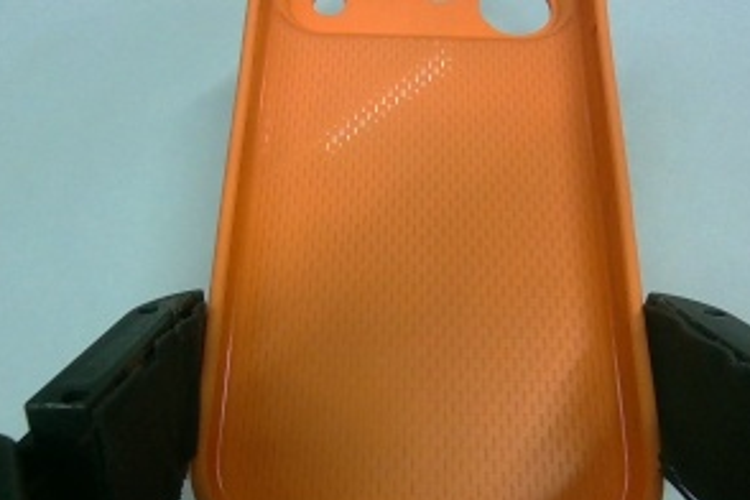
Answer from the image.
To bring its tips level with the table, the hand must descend 37 millimeters.
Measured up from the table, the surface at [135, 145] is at 0 millimeters.
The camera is 146 millimeters above the table.
